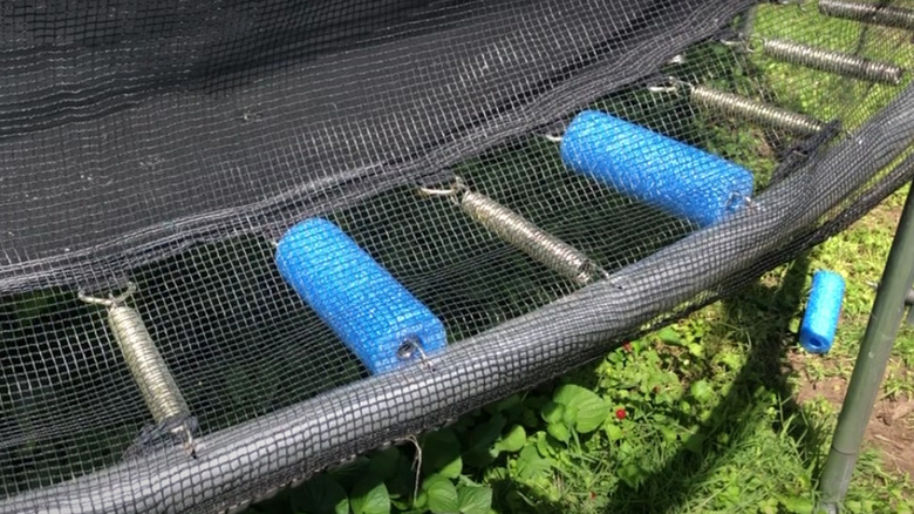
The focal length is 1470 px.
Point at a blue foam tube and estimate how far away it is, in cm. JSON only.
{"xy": [655, 169], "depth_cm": 110.0}
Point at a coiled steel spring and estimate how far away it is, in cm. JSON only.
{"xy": [523, 235], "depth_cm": 106.7}
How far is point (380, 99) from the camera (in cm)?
122.4
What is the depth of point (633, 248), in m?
1.085
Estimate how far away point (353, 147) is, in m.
1.200
